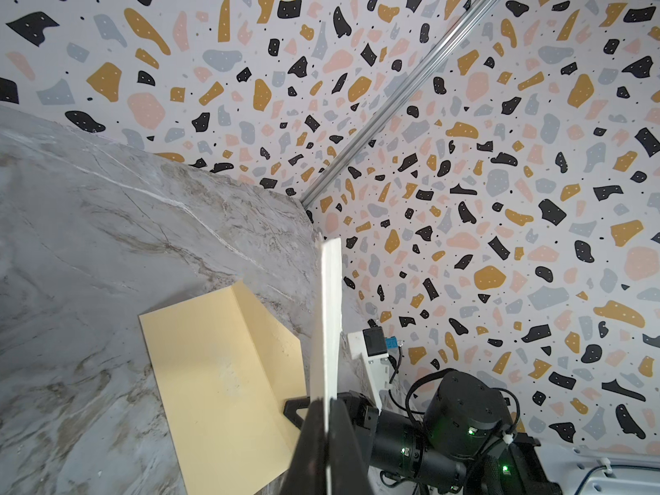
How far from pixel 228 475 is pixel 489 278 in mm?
646

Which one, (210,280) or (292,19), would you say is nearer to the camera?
(210,280)

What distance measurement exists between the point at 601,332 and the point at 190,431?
2.512 feet

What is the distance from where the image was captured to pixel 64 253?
31.1 centimetres

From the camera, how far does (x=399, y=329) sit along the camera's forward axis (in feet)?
2.509

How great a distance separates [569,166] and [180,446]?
0.837 m

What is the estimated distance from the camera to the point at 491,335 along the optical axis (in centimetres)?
65.8

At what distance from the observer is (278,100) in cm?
60.6

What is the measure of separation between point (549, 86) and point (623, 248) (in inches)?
14.17

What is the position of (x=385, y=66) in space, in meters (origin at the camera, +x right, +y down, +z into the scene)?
(0.132, -0.403, 0.682)

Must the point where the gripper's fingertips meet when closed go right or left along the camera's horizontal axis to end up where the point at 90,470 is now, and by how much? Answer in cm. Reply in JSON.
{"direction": "left", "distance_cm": 20.1}

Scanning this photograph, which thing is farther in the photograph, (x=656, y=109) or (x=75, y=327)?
(x=656, y=109)

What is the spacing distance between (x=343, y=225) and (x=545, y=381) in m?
0.614

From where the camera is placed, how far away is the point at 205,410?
0.305 metres

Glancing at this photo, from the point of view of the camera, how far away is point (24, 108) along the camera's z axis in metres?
0.399

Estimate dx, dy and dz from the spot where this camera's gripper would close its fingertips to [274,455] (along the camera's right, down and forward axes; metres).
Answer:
(-0.063, 0.169, 0.218)

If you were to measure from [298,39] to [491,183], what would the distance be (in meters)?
0.521

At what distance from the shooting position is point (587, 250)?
58.9 cm

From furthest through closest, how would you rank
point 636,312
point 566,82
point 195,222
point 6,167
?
1. point 566,82
2. point 636,312
3. point 195,222
4. point 6,167

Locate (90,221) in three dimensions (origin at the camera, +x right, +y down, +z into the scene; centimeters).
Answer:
(-30.6, -3.0, 35.5)

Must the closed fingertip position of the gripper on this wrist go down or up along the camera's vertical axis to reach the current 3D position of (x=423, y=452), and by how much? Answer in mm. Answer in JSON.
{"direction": "down", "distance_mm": 148}

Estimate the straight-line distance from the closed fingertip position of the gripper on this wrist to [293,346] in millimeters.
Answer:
262

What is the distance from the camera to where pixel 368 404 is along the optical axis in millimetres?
314

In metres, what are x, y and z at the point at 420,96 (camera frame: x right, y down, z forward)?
(0.244, -0.376, 0.761)

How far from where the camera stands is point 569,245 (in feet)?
1.980

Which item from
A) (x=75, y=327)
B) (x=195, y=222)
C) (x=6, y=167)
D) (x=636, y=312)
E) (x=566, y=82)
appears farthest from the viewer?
(x=566, y=82)

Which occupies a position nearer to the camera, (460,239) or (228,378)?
(228,378)
